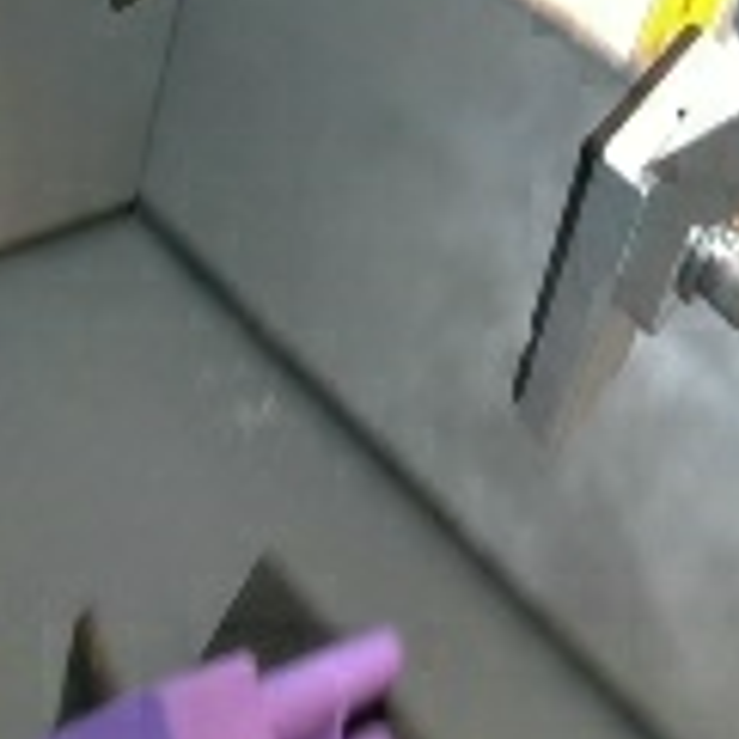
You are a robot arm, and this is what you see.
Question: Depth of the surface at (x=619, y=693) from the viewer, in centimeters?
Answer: Estimated at 44.2 cm.

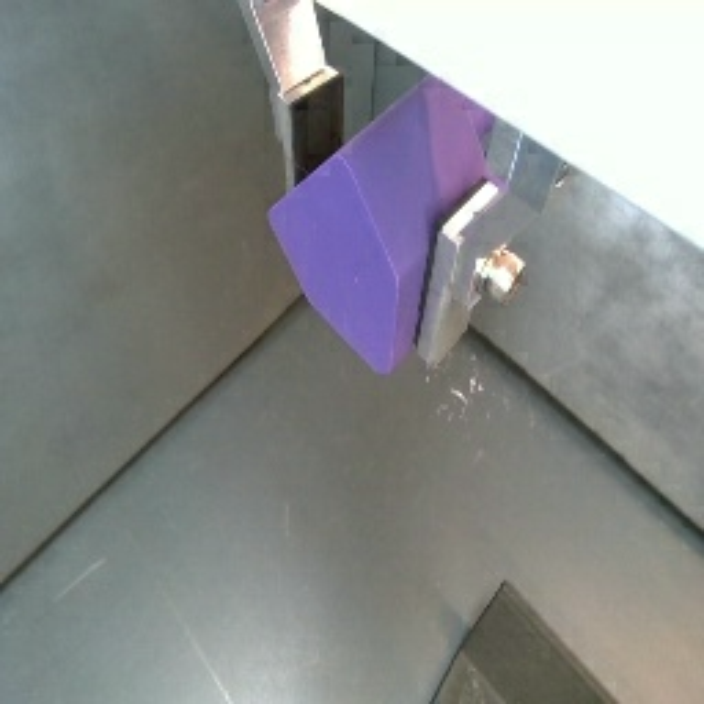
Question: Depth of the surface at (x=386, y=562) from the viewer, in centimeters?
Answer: Estimated at 26.6 cm.

